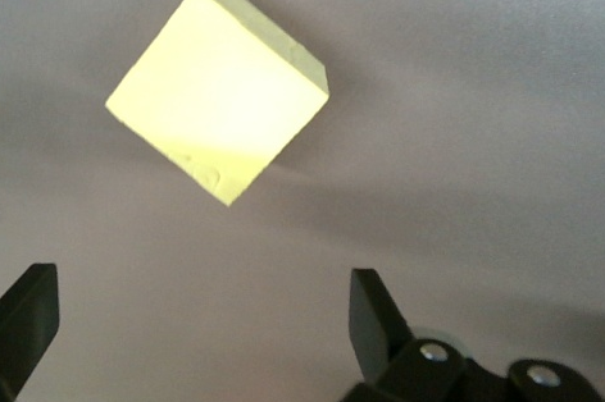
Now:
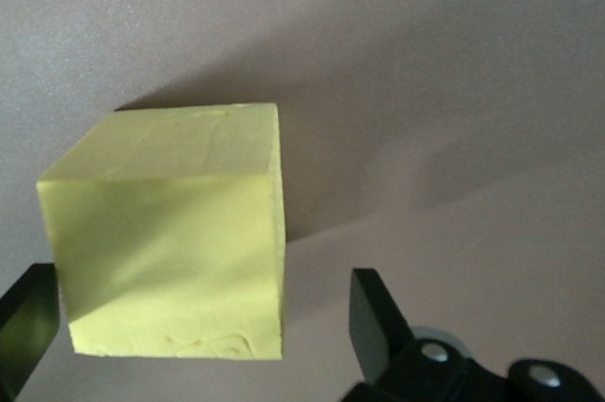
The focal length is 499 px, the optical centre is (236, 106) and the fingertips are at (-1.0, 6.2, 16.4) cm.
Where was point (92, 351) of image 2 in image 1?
[116, 113]
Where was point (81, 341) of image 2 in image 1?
[114, 102]
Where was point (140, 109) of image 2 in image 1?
out of view
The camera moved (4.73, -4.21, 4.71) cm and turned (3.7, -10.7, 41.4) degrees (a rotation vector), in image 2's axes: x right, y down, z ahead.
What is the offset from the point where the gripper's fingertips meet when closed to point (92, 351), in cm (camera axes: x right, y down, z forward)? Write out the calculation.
Match in image 1: (116, 113)
Lens distortion: small
Corrected for the turn = (116, 113) rotated by (-3.7, 10.7, -41.4) degrees = (248, 187)
Disparity in y = 187 − 351 = -164 px
Pixels from centre = 187 − 106 = 81 px
Depth = (focal length × move down − pixels from centre × move ahead) / disparity = (499 × (-4.21) − 81 × 4.71) / (-164) = (-2100.79 − 381.51) / (-164) = -2482.3 / (-164) = 15.1 cm
Right of the camera = (x − centre x) × depth / focal length = (92 − 236) × 15.1 / 499 = -4.4 cm
Down from the camera = (y − centre y) × depth / focal length = (351 − 106) × 15.1 / 499 = 7.4 cm
From the fingertips = (right, down, depth) − fingertips = (-4.4, 7.4, 15.1) − (-1.0, 6.2, 16.4) = (-3.4, 1.2, -1.3) cm
Between the fingers? maybe
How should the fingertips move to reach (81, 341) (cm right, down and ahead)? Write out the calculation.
Match in image 1: (114, 102)
Lens distortion: small
Corrected for the turn = (114, 102) rotated by (-3.7, 10.7, -41.4) degrees = (240, 180)
Disparity in y = 180 − 341 = -161 px
Pixels from centre = 180 − 106 = 74 px
Depth = (focal length × move down − pixels from centre × move ahead) / disparity = (499 × (-4.21) − 74 × 4.71) / (-161) = (-2100.79 − 348.54) / (-161) = -2449.33 / (-161) = 15.2 cm
Right of the camera = (x − centre x) × depth / focal length = (81 − 236) × 15.2 / 499 = -4.7 cm
Down from the camera = (y − centre y) × depth / focal length = (341 − 106) × 15.2 / 499 = 7.2 cm
From the fingertips = (right, down, depth) − fingertips = (-4.7, 7.2, 15.2) − (-1.0, 6.2, 16.4) = (-3.7, 1.0, -1.2) cm
Between the fingers? maybe
